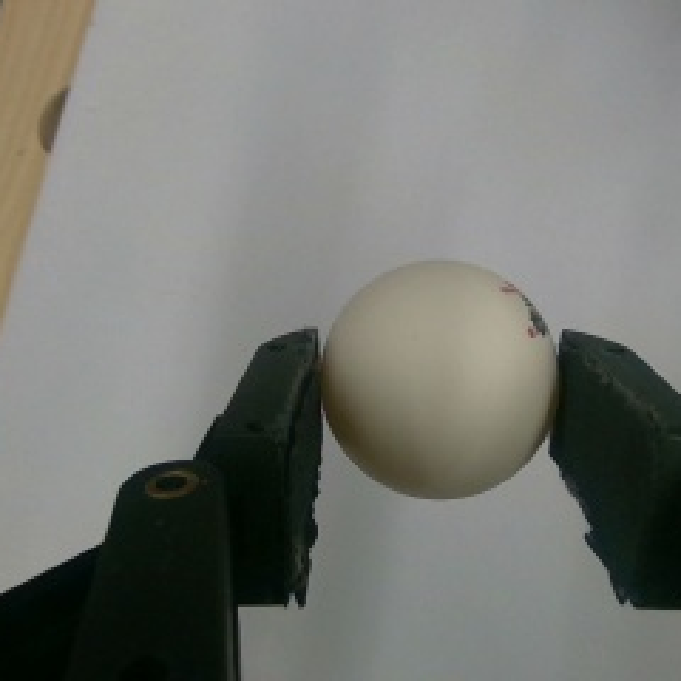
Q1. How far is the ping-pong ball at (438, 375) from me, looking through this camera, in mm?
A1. Around 80 millimetres

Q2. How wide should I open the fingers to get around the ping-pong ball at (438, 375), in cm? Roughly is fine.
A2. Around 3 centimetres

